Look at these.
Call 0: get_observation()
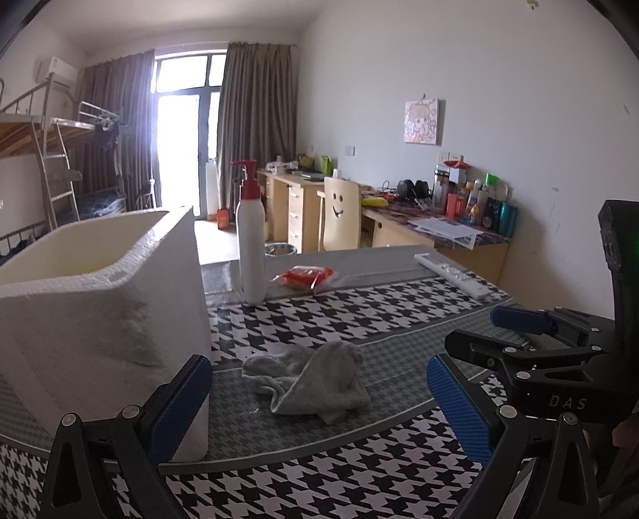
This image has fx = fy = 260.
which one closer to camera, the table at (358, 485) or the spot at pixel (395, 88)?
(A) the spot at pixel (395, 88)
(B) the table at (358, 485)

B

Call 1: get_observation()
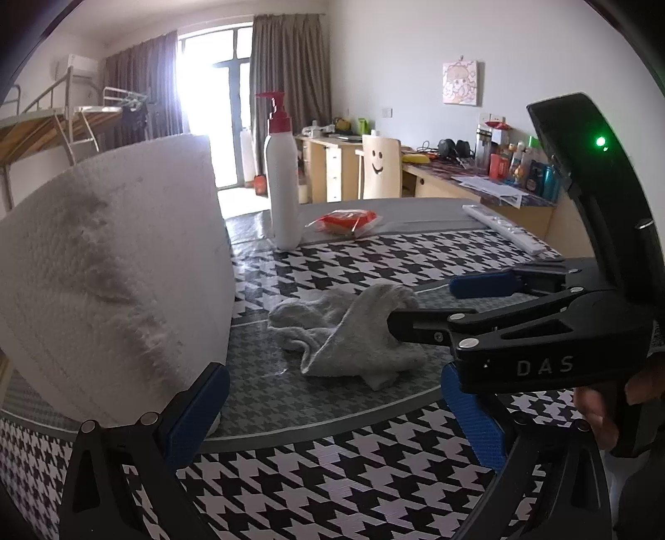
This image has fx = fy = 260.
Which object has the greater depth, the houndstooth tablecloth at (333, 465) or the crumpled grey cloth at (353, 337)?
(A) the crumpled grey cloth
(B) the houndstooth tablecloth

A

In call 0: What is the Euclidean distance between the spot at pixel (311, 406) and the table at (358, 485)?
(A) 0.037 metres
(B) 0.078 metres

B

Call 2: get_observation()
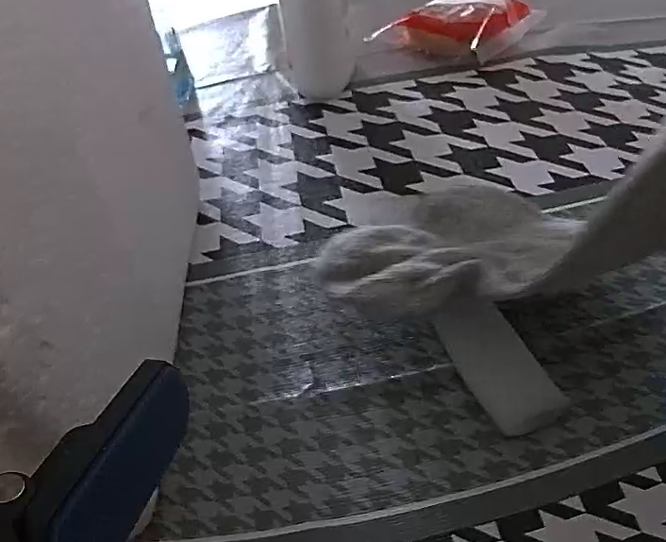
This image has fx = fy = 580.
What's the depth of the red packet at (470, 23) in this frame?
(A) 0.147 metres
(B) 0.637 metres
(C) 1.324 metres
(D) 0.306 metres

D

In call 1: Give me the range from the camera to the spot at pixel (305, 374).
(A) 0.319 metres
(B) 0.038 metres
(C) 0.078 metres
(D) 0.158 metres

D

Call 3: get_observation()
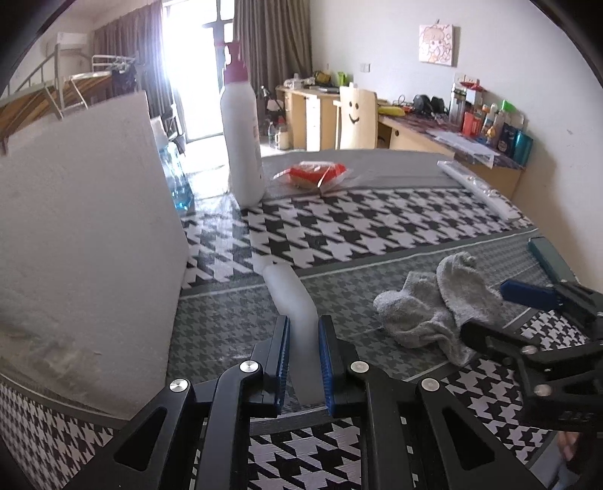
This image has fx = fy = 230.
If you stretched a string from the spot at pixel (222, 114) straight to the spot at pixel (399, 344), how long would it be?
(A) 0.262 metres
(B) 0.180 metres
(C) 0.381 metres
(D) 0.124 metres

A

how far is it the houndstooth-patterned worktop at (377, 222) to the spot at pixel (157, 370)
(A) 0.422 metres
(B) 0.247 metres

B

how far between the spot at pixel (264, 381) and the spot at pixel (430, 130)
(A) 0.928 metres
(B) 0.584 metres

A

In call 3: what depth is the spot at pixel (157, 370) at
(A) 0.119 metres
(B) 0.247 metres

A

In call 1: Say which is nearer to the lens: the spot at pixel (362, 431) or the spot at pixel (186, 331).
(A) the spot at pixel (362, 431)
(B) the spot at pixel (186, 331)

B

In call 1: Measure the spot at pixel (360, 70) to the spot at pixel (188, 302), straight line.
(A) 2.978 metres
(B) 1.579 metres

A

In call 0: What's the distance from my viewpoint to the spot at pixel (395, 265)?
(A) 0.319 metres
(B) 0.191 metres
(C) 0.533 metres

C

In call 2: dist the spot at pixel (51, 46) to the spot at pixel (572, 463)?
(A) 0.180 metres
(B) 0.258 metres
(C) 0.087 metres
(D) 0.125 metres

A

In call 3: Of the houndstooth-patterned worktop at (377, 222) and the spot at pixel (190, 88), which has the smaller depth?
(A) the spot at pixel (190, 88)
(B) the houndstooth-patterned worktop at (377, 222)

B

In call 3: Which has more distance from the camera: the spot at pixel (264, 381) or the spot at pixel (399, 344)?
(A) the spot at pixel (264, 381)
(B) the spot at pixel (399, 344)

B

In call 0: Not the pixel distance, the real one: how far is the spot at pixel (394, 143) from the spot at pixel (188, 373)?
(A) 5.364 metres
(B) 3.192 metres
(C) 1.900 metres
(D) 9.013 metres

C

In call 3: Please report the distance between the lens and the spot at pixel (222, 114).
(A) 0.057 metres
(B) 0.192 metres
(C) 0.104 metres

B

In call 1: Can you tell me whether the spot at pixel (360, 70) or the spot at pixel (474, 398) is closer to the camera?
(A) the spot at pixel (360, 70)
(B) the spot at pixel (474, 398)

B

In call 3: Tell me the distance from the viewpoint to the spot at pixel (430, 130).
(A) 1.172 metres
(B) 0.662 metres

B

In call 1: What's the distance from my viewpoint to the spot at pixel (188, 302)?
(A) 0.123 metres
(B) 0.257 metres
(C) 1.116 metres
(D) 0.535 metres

A

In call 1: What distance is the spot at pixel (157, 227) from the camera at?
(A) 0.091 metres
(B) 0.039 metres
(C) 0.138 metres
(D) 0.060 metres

A

